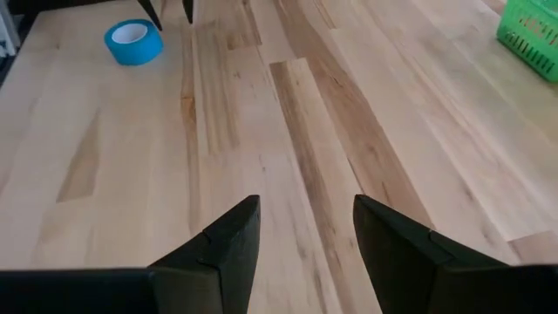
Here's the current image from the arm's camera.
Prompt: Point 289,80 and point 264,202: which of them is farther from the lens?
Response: point 289,80

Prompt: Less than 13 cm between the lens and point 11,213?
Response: No

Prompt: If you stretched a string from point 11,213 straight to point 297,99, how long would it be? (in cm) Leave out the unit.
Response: 27.8

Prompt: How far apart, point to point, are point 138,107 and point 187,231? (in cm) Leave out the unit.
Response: 16.1

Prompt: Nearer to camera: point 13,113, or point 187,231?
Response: point 187,231

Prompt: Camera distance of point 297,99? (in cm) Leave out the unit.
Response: 29.9

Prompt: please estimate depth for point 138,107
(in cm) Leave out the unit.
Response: 30.4

